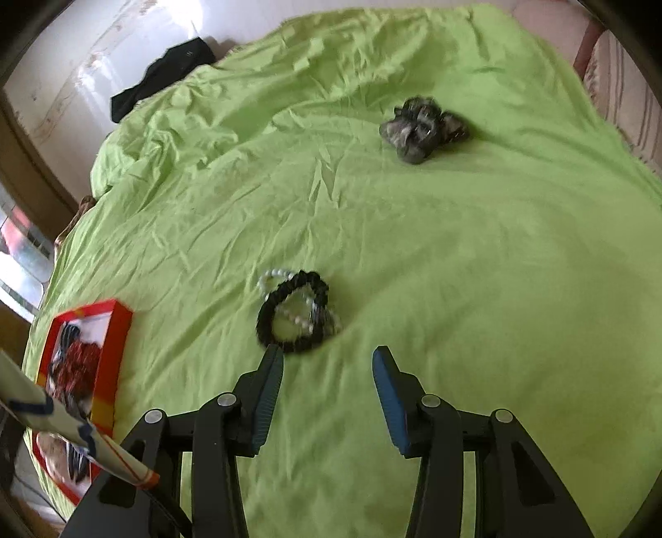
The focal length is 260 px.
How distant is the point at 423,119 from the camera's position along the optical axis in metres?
0.214

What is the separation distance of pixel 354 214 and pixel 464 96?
25.7 centimetres

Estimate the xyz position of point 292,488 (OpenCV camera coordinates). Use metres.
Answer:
(-0.020, 0.122, 0.117)

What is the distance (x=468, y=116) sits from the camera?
23.5cm

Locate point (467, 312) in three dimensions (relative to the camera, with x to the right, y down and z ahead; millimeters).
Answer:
(93, 17, 147)

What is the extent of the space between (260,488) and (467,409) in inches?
5.34

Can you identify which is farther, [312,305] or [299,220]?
[299,220]

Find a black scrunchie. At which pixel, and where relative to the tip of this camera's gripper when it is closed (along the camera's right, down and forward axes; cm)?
(290, 315), offset (-2.6, -1.6, 4.7)

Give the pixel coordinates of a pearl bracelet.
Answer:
(272, 275)

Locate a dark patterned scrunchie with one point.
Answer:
(422, 128)

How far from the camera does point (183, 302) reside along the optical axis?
215 millimetres

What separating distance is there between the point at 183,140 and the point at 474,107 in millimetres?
469

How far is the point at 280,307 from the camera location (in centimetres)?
17.9

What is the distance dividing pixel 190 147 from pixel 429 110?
0.386m

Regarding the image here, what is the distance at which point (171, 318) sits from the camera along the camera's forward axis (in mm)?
210

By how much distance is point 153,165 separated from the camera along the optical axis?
0.367 metres

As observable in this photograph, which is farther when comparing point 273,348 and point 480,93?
point 480,93

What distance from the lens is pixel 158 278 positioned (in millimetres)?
248

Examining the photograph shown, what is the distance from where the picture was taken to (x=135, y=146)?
382 mm

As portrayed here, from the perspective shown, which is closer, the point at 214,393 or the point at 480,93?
the point at 214,393
